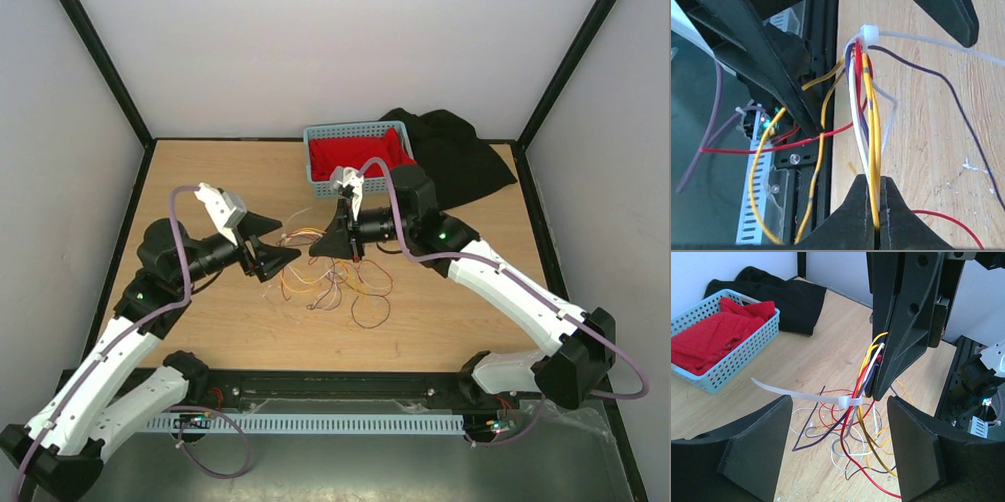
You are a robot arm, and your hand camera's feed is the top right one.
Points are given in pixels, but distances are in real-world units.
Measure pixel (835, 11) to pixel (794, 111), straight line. Somewhere around 57.8cm.
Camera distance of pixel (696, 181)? 58.8cm, roughly.
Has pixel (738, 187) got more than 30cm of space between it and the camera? yep
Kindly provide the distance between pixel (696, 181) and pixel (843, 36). 33.7cm
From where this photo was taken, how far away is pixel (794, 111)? I'd estimate 13.9cm.
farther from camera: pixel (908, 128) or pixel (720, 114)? Pixel (720, 114) is further away.
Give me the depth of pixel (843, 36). About 63.8cm from the camera.
